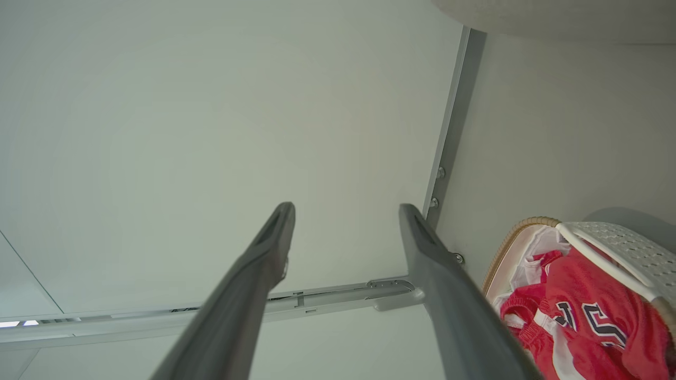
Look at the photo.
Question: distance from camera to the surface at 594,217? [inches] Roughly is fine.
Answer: 16

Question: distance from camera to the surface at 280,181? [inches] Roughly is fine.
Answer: 27

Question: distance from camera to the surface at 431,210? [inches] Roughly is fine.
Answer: 36

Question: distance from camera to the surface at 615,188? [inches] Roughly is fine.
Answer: 15

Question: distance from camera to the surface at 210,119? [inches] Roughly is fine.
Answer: 23

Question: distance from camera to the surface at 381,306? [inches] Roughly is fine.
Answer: 32

